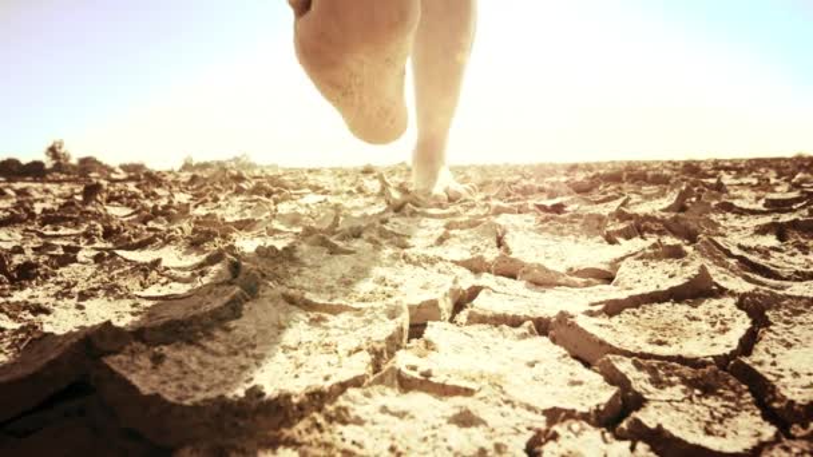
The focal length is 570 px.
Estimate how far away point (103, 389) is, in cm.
20.5
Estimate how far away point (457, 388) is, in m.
0.207
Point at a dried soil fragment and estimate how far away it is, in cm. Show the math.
Location: (249, 372)
Edge pixels: (110, 404), (404, 332)
Size in pixels = √((404 − 110)² + (404 − 332)²) = 303 px
Physical size ≈ 11.0 cm
Depth = focal length × physical size ÷ size in pixels = 570 × 11.0 ÷ 303 = 20.7 cm
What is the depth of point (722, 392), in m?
0.207
